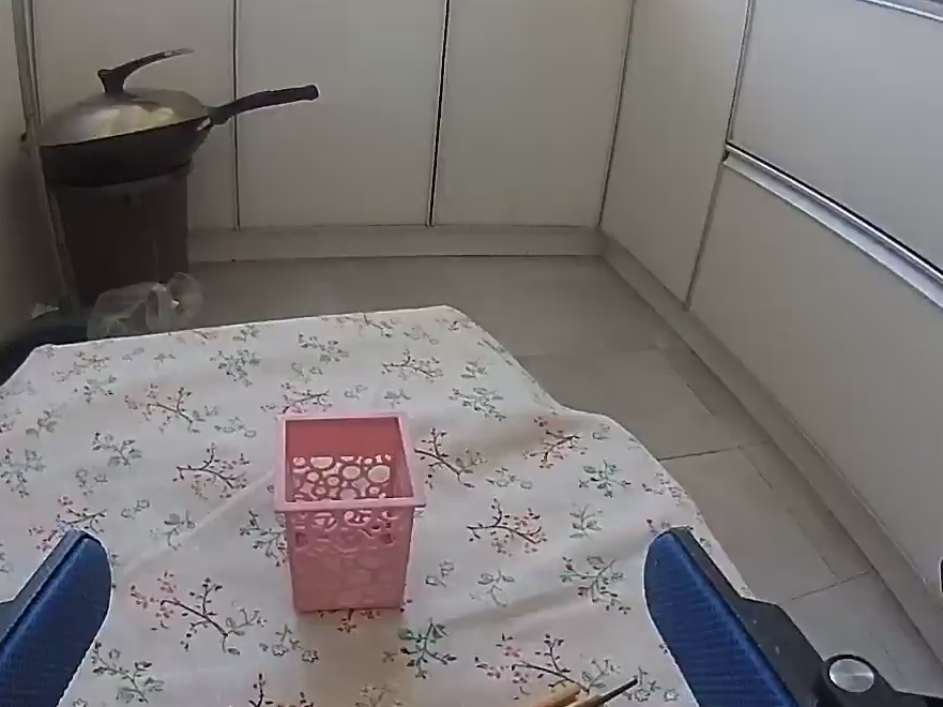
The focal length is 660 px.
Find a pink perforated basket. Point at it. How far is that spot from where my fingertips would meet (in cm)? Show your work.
Where the fingertips would meet: pixel (379, 527), depth ≈ 13.1 cm
Pink perforated basket: pixel (366, 546), depth ≈ 35.7 cm
Forward = object depth - fingertip depth = 35.7 - 13.1 = 22.6 cm
Right of the fingertips ≈ -0.7 cm
Down from the fingertips ≈ 7.2 cm
Total distance = √(forward² + right² + down²) = √(22.6² + (-0.7)² + 7.2²) = 23.7 cm
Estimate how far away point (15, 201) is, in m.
1.04
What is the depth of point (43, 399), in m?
0.54
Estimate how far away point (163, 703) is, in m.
0.32
